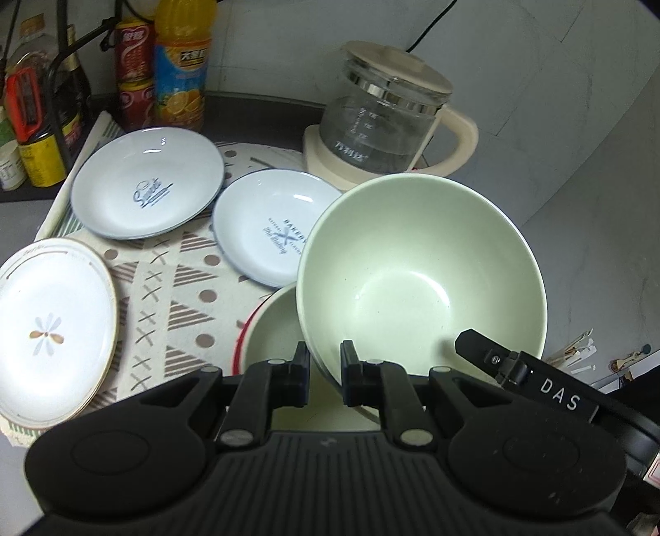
Depth to the surface at (x=180, y=102), please.
=> Roughly 34.8 cm.
Depth to the surface at (x=425, y=23), please.
=> Roughly 35.1 cm.
Depth to the surface at (x=350, y=54), please.
=> Roughly 30.2 cm.
Depth to the surface at (x=233, y=156), please.
=> Roughly 41.2 cm.
Depth to the surface at (x=434, y=172), please.
=> Roughly 40.8 cm.
Depth to the surface at (x=508, y=106), please.
=> Roughly 49.8 cm.
What's the as-the-crow-flies distance from the surface at (x=508, y=106) to the surface at (x=180, y=102)?
=> Estimated: 62.5 cm.
